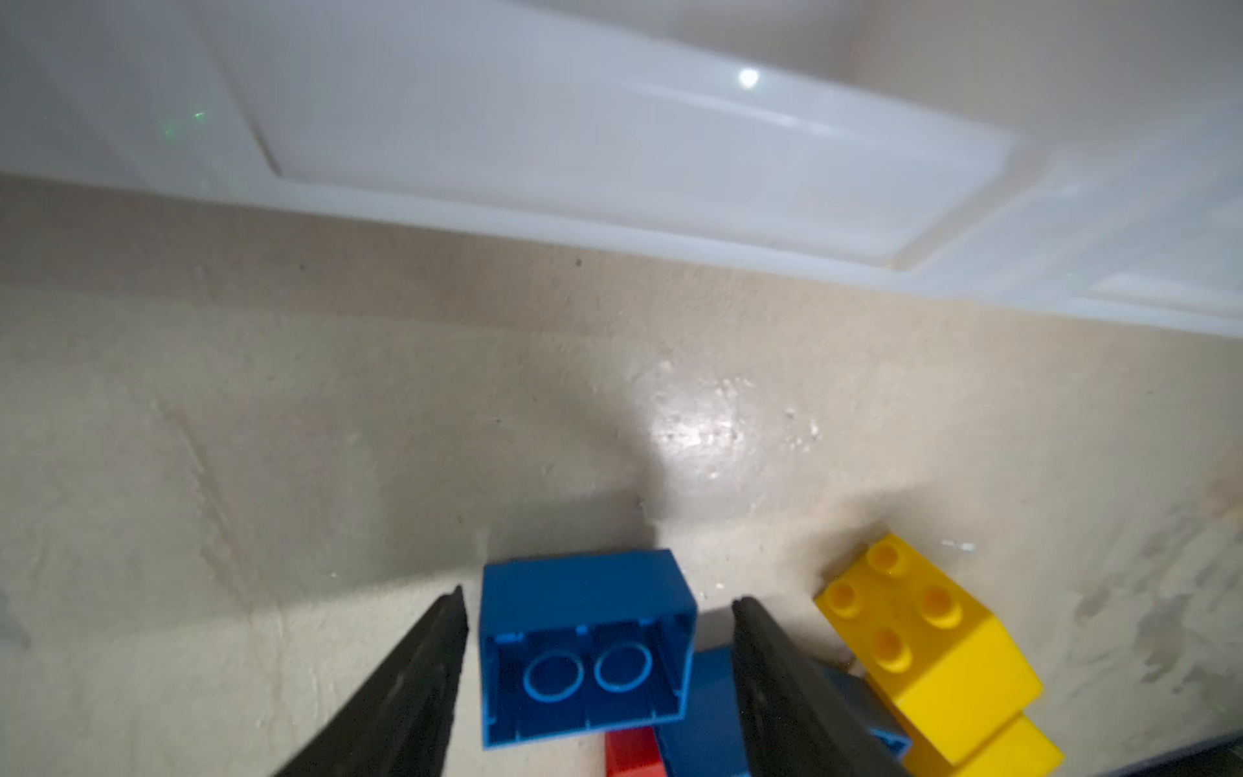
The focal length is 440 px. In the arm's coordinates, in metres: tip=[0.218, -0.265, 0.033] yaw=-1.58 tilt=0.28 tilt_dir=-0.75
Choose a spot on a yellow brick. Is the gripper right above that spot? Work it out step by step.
Yellow brick: pixel (921, 640)
Where the gripper would land: (590, 615)
Error right in the image ~ 0.083 m
Error up in the image ~ -0.015 m
Image right, in the arm's axes = (cos(yaw), sin(yaw)) = (cos(-1.58), sin(-1.58)) = (-0.009, -1.000)
Image up, in the arm's axes = (-sin(yaw), cos(yaw)) = (1.000, -0.009)
Move = error right * image right + error up * image up = 0.083 * (-0.009, -1.000) + (-0.015) * (1.000, -0.009) = (-0.016, -0.083) m
Target = tip + move = (0.218, -0.265) + (-0.016, -0.083) = (0.202, -0.348) m
Distance to move = sqrt((-0.016)**2 + (-0.083)**2) = 0.085 m
Lined up (within 0.02 m)? 0.085 >= 0.02, so no
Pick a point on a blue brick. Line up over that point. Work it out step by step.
Blue brick: pixel (584, 646)
Where the gripper would land: (590, 615)
Error right in the image ~ -0.002 m
Error up in the image ~ -0.008 m
Image right, in the arm's axes = (cos(yaw), sin(yaw)) = (cos(-1.58), sin(-1.58)) = (-0.009, -1.000)
Image up, in the arm's axes = (-sin(yaw), cos(yaw)) = (1.000, -0.009)
Move = error right * image right + error up * image up = -0.002 * (-0.009, -1.000) + (-0.008) * (1.000, -0.009) = (-0.008, 0.002) m
Target = tip + move = (0.218, -0.265) + (-0.008, 0.002) = (0.210, -0.263) m
Distance to move = sqrt((-0.008)**2 + 0.002**2) = 0.008 m
Lined up before the move (within 0.02 m)? 0.008 < 0.02, so yes
